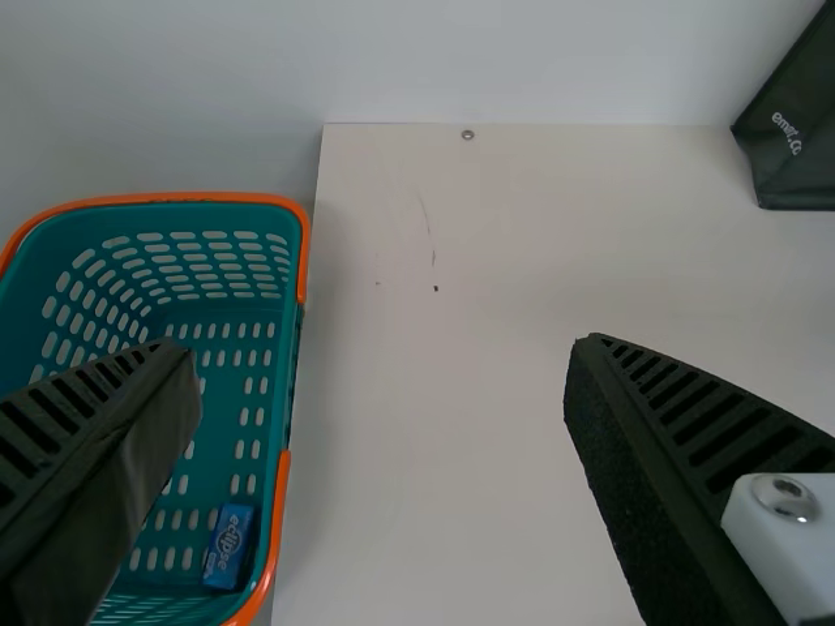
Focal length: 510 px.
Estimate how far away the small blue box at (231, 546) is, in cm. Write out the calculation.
Physical size ≈ 3.9 cm
Opposite edges: (210, 541), (247, 550)
Size in pixels = √((247 − 210)² + (550 − 541)²) = 38 px
Depth = focal length × physical size ÷ size in pixels = 510 × 3.9 ÷ 38 = 52.3 cm
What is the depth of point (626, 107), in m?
0.585
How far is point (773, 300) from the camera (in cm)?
49.4
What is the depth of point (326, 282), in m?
0.507
